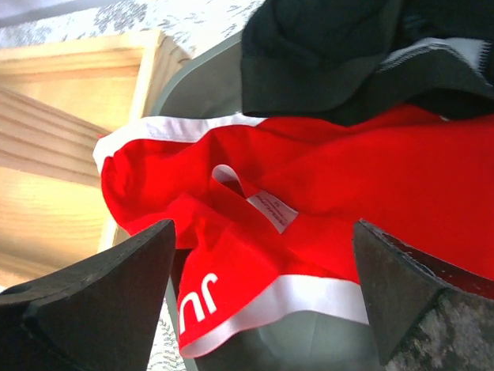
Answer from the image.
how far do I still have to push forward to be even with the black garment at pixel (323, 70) 13.4 cm more.
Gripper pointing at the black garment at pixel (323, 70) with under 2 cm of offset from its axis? no
